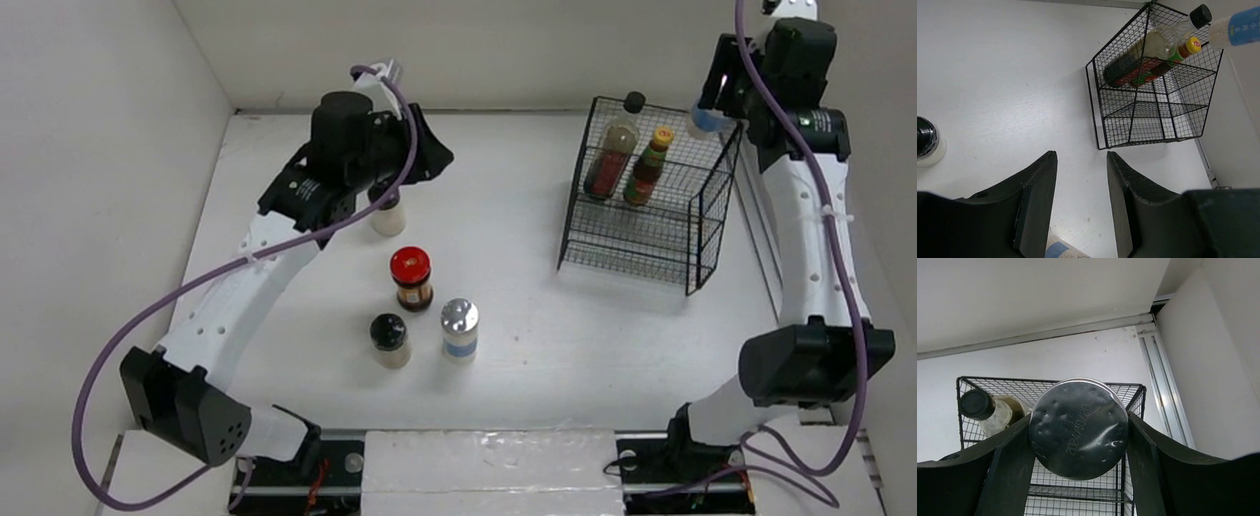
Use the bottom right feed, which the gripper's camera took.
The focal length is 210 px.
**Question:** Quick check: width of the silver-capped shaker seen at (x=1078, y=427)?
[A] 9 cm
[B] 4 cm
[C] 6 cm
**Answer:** C

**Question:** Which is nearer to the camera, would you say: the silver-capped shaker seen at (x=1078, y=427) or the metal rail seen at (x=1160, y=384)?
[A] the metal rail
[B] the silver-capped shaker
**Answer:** B

